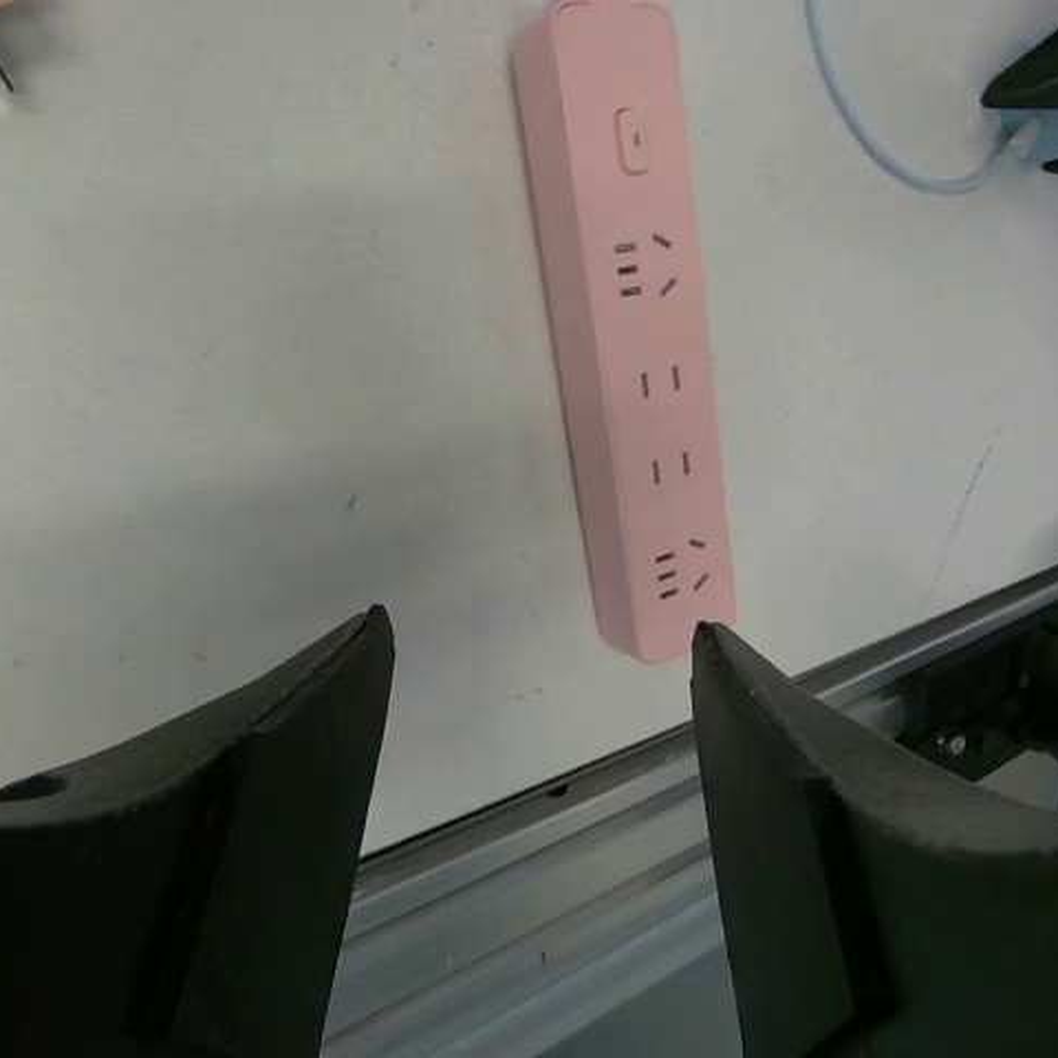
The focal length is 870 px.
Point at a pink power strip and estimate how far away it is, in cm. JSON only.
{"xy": [600, 65], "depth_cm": 24.7}
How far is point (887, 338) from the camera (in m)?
0.372
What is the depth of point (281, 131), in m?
0.229
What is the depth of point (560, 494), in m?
0.291
